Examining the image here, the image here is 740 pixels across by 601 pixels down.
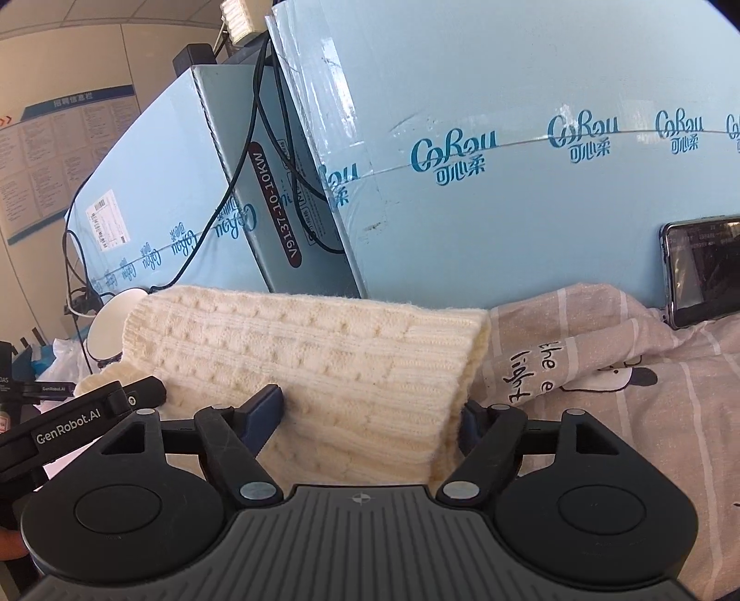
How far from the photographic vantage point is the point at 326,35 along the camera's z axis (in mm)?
155

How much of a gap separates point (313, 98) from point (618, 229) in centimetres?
20.4

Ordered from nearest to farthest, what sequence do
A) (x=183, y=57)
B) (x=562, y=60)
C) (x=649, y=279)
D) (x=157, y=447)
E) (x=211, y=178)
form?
(x=157, y=447) → (x=562, y=60) → (x=649, y=279) → (x=211, y=178) → (x=183, y=57)

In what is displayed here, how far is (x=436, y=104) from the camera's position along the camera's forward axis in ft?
0.540

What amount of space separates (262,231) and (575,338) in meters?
0.226

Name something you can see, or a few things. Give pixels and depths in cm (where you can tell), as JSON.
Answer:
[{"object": "phone", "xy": [703, 272]}, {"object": "pink striped printed garment", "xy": [623, 369], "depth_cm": 14.0}]

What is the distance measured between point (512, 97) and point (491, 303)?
0.129 m

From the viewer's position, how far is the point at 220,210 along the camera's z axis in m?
0.241

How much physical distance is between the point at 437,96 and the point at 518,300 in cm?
13.5

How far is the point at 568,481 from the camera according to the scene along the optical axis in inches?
2.06

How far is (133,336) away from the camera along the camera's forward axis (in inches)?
7.69

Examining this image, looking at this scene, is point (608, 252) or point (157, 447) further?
point (608, 252)

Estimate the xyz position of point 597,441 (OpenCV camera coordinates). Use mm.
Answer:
(61, 34, 68)

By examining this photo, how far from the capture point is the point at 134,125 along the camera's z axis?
9.65 inches

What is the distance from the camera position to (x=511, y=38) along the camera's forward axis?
0.135m

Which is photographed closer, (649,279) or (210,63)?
(649,279)

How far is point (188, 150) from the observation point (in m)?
0.233

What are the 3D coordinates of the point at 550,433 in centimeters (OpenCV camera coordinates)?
(5.0, 3.3, 7.5)
